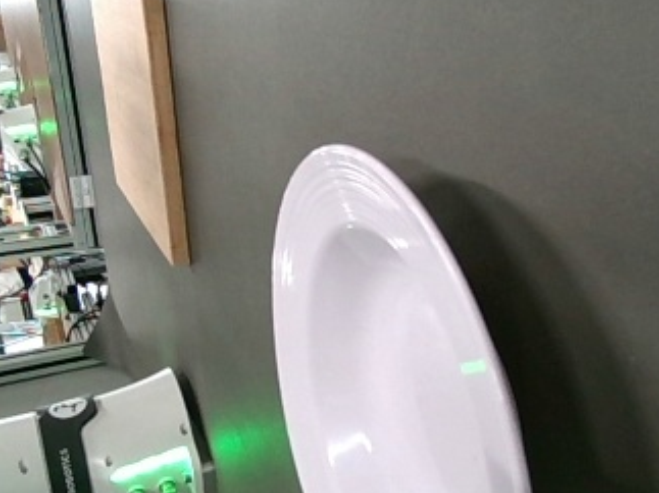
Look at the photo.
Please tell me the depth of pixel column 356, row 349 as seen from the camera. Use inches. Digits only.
14.0
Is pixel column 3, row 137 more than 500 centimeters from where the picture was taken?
nope
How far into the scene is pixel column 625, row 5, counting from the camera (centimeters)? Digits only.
18.8
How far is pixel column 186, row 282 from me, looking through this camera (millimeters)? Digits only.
778
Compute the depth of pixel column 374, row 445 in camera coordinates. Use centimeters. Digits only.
35.6
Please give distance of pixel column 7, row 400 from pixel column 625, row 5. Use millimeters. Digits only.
1376
